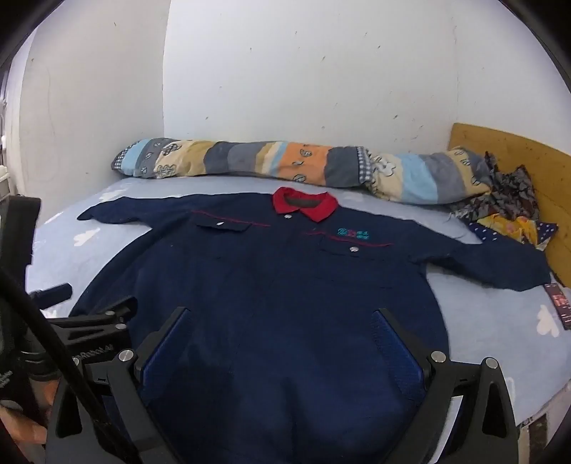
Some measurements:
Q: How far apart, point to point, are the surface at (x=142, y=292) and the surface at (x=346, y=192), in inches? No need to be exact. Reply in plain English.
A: distance from the surface at (x=142, y=292) to the surface at (x=346, y=192) is roughly 27 inches
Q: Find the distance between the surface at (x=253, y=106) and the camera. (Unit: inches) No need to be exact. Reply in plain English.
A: The distance from the camera to the surface at (x=253, y=106) is 44 inches.
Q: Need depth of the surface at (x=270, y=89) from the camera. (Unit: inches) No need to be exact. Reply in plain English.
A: The estimated depth of the surface at (x=270, y=89) from the camera is 41 inches.
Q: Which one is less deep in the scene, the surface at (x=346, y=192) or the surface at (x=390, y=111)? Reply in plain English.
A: Of the surface at (x=346, y=192) and the surface at (x=390, y=111), nearest the camera position is the surface at (x=346, y=192).
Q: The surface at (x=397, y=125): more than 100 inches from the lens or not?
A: no
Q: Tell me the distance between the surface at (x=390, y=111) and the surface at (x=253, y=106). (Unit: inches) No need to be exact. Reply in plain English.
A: The actual distance between the surface at (x=390, y=111) and the surface at (x=253, y=106) is close to 32 inches.
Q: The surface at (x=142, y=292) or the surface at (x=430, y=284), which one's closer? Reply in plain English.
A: From the camera's viewpoint, the closer of the surface at (x=430, y=284) and the surface at (x=142, y=292) is the surface at (x=142, y=292).
